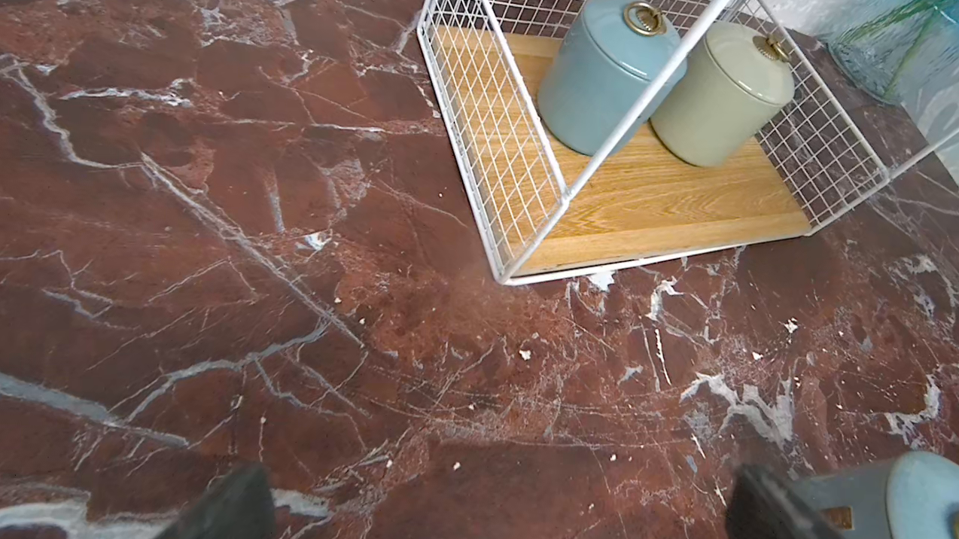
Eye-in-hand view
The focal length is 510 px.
(1) Figure out whether the beige canister seen at (723, 94) lies left or right of the hand.
Solution: Hmm, right.
(2) Horizontal alignment with the blue-grey canister seen at (610, 70) requires moving which way, left or right?
Solution: Should be right.
(3) In the gripper frame, how far must I translate up or down so I'm aligned with the blue-grey canister seen at (610, 70)?
Solution: Shift 1.9cm up to line up.
(4) How far does the hand have to reach forward to get level with the blue-grey canister seen at (610, 70)?
Solution: The blue-grey canister seen at (610, 70) is 23.6cm ahead.
